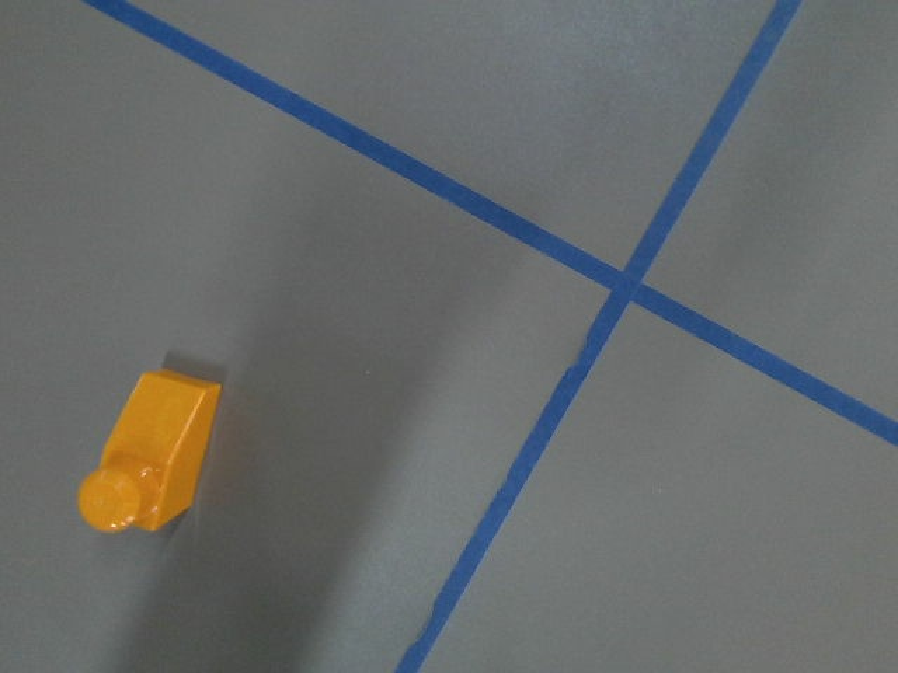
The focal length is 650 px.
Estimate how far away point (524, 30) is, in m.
0.31
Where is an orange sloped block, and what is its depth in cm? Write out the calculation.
Location: (148, 454)
Edges: (128, 527), (168, 370)
Size in the image = sqrt((168 - 128)^2 + (527 - 370)^2) = 162 px
True size ≈ 7.4 cm
Depth = focal length * true size / size in the image = 650 * 7.4 / 162 = 29.7 cm
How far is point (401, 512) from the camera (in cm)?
32.1
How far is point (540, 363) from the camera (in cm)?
31.5
